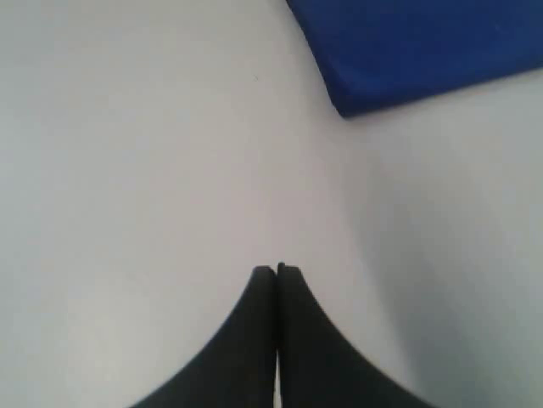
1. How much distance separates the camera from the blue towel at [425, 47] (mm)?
417 millimeters
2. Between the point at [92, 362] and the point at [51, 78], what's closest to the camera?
The point at [92, 362]
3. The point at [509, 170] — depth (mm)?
382 millimeters
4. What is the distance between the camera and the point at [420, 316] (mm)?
329 millimeters
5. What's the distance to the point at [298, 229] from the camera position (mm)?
358 millimeters
